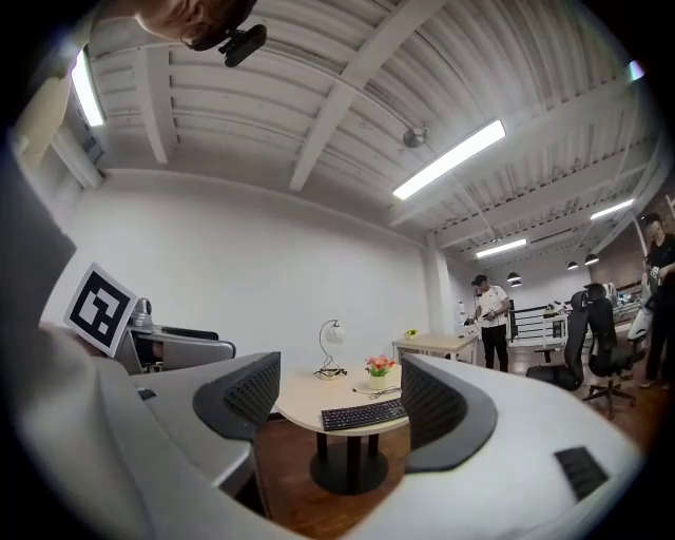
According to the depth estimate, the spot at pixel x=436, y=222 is 3.04 metres from the camera.
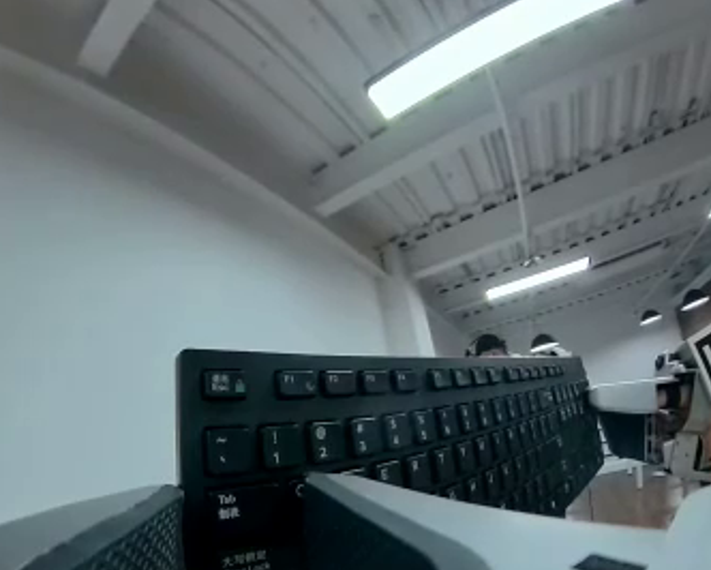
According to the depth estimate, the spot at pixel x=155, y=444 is 0.89 metres from the camera.
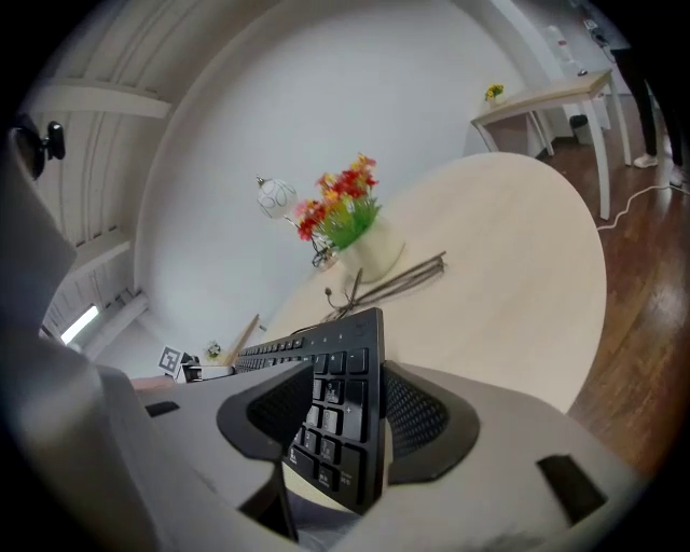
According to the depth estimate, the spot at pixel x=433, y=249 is 0.23 metres from the camera.
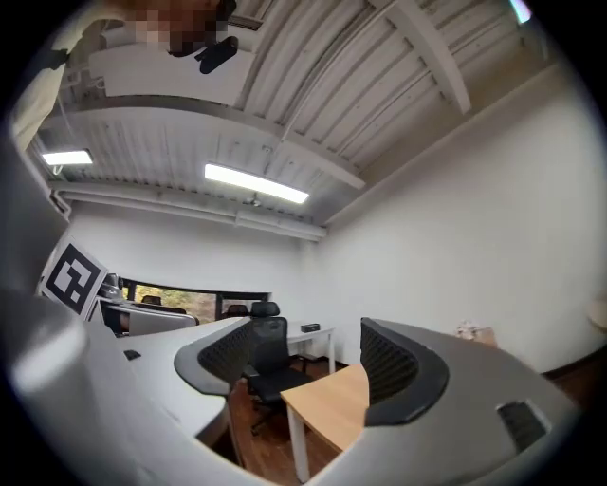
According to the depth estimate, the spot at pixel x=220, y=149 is 1.46 metres from the camera.
